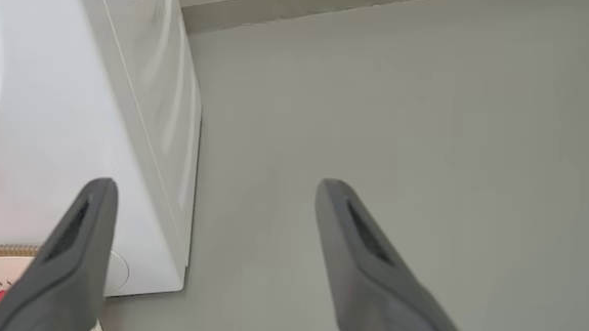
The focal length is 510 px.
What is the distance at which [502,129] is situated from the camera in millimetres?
778

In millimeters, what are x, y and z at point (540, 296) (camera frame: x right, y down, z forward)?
(244, 130, 579)

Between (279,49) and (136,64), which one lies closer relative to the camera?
(136,64)

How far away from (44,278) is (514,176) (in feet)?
2.33

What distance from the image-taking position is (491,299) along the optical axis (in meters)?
0.58

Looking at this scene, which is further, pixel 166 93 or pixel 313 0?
pixel 313 0

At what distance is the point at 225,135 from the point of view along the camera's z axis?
83.2cm

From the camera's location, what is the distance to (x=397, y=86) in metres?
0.89

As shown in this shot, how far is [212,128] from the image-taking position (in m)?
0.85

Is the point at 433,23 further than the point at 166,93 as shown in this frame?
Yes

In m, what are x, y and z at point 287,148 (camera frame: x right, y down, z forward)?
(-0.013, -0.027, 0.798)

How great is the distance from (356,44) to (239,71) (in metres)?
0.23

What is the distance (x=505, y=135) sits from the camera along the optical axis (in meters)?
0.77

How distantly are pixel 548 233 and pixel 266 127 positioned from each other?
407mm

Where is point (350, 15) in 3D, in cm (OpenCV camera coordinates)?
(11.7, -31.7, 108.5)

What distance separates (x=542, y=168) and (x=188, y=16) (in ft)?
2.42

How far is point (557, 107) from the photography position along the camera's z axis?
31.54 inches

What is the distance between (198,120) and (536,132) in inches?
19.35

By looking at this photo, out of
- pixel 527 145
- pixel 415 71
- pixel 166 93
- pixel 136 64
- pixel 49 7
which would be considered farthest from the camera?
pixel 415 71

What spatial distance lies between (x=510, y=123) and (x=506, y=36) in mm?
254

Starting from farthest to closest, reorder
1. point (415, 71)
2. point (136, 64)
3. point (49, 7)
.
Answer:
point (415, 71) → point (136, 64) → point (49, 7)

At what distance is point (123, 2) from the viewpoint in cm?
45.1

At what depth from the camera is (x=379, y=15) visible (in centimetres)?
107.2
